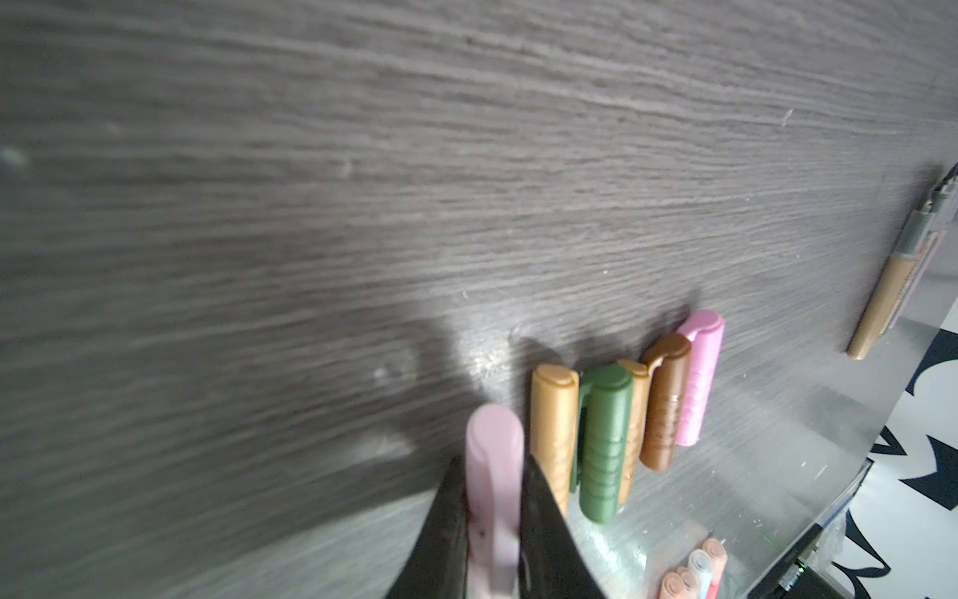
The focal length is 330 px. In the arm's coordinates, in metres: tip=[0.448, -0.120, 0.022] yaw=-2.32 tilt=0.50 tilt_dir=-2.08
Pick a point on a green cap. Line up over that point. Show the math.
Green cap: at (603, 441)
Going straight down, the gripper lands at: (475, 459)
Error right in the image ≈ 0.039 m
Error up in the image ≈ 0.001 m
Image right, in the arm's axes = (cos(yaw), sin(yaw)) = (cos(-2.32), sin(-2.32)) = (-0.681, -0.732)
Image up, in the arm's axes = (-sin(yaw), cos(yaw)) = (0.732, -0.681)
Move = error right × image right + error up × image up = 0.039 × (-0.681, -0.732) + 0.001 × (0.732, -0.681) = (-0.026, -0.029) m
Target = tip + move = (0.448, -0.120) + (-0.026, -0.029) = (0.422, -0.149) m
Length of the move = √((-0.026)² + (-0.029)²) = 0.039 m
Already lined up (within 0.02 m)? 0.039 ≥ 0.02, so no
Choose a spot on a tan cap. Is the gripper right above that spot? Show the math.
Tan cap: at (553, 415)
Going straight down, the gripper lands at: (475, 459)
Error right in the image ≈ 0.019 m
Error up in the image ≈ 0.016 m
Image right, in the arm's axes = (cos(yaw), sin(yaw)) = (cos(-2.32), sin(-2.32)) = (-0.681, -0.732)
Image up, in the arm's axes = (-sin(yaw), cos(yaw)) = (0.732, -0.681)
Move = error right × image right + error up × image up = 0.019 × (-0.681, -0.732) + 0.016 × (0.732, -0.681) = (-0.001, -0.025) m
Target = tip + move = (0.448, -0.120) + (-0.001, -0.025) = (0.447, -0.145) m
Length of the move = √((-0.001)² + (-0.025)²) = 0.025 m
Lined up (within 0.02 m)? 0.025 ≥ 0.02, so no
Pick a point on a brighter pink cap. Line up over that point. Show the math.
Brighter pink cap: at (697, 378)
Going straight down, the gripper lands at: (475, 459)
Error right in the image ≈ 0.090 m
Error up in the image ≈ 0.005 m
Image right, in the arm's axes = (cos(yaw), sin(yaw)) = (cos(-2.32), sin(-2.32)) = (-0.681, -0.732)
Image up, in the arm's axes = (-sin(yaw), cos(yaw)) = (0.732, -0.681)
Move = error right × image right + error up × image up = 0.090 × (-0.681, -0.732) + 0.005 × (0.732, -0.681) = (-0.058, -0.069) m
Target = tip + move = (0.448, -0.120) + (-0.058, -0.069) = (0.390, -0.189) m
Length of the move = √((-0.058)² + (-0.069)²) = 0.090 m
Already lined up (within 0.02 m)? 0.090 ≥ 0.02, so no
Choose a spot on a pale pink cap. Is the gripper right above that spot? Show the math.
Pale pink cap: at (495, 446)
Going straight down, the gripper lands at: (475, 459)
Error right in the image ≈ -0.005 m, ignoring height (the point only appears right of the landing spot because of the viewpoint)
Error up in the image ≈ 0.026 m
Image right, in the arm's axes = (cos(yaw), sin(yaw)) = (cos(-2.32), sin(-2.32)) = (-0.681, -0.732)
Image up, in the arm's axes = (-sin(yaw), cos(yaw)) = (0.732, -0.681)
Move = error right × image right + error up × image up = -0.005 × (-0.681, -0.732) + 0.026 × (0.732, -0.681) = (0.022, -0.014) m
Target = tip + move = (0.448, -0.120) + (0.022, -0.014) = (0.470, -0.134) m
Length of the move = √(0.022² + (-0.014)²) = 0.026 m
Lined up (within 0.02 m)? 0.026 ≥ 0.02, so no
